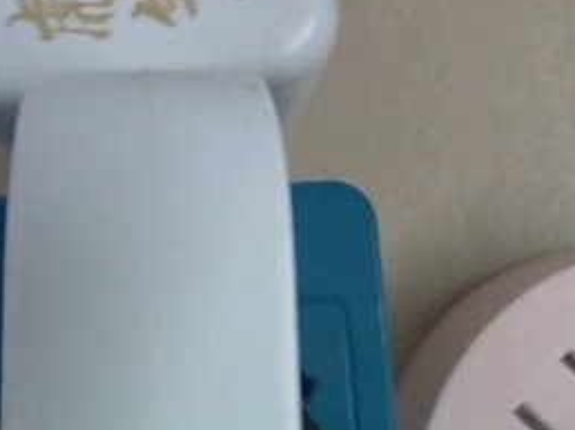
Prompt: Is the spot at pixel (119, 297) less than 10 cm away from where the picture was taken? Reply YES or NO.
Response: YES

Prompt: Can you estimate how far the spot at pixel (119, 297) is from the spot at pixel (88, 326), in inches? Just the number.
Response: 0.1

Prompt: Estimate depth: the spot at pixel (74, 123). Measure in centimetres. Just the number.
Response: 6.8

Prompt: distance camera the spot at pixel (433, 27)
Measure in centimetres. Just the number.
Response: 20.1

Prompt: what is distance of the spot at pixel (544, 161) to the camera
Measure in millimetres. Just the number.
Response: 200

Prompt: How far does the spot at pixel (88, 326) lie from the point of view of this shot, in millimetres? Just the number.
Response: 61

